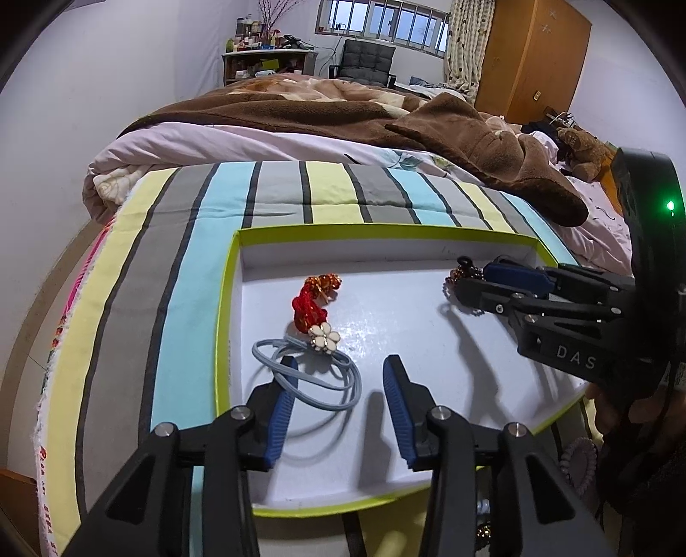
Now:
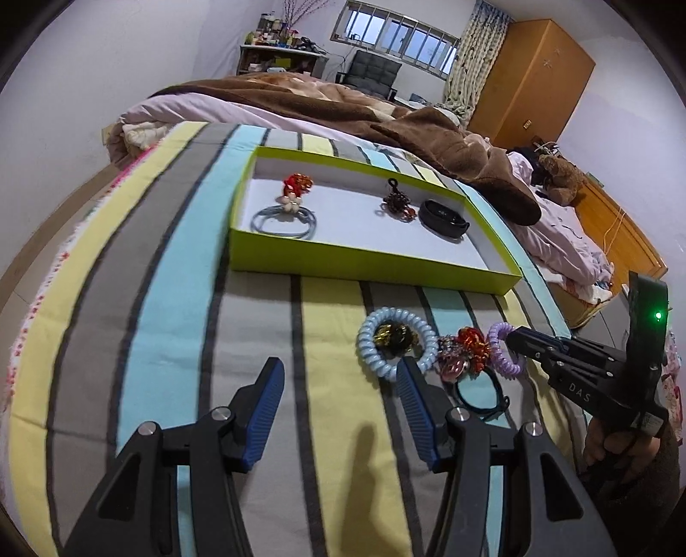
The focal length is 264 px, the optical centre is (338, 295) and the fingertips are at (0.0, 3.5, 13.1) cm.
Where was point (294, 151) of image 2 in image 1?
[300, 223]
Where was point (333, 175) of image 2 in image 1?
[366, 249]
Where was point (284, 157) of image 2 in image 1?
[285, 239]
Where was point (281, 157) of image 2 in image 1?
[281, 239]
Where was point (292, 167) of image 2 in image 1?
[301, 250]
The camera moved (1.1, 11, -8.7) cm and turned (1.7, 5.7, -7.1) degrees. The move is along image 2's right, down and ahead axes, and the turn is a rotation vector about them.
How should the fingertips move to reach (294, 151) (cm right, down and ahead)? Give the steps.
Same point in image 1: (300, 223)
Lens distortion: too large to triangulate
Depth by eye ≈ 24.7 cm
Right of the camera ≈ -4.7 cm
Down from the camera ≈ -15.2 cm
Offset = (right, down, depth) − fingertips = (-4.7, -15.2, 24.7) − (0.0, 3.5, 13.1) = (-4.7, -18.7, 11.6) cm
Between the fingers? no
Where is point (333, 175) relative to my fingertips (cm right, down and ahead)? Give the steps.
Same point in image 1: (366, 249)
Lens distortion: too large to triangulate
Depth by eye ≈ 27.3 cm
Right of the camera ≈ -0.6 cm
Down from the camera ≈ -13.4 cm
Offset = (right, down, depth) − fingertips = (-0.6, -13.4, 27.3) − (0.0, 3.5, 13.1) = (-0.6, -16.9, 14.2) cm
Between the fingers? no
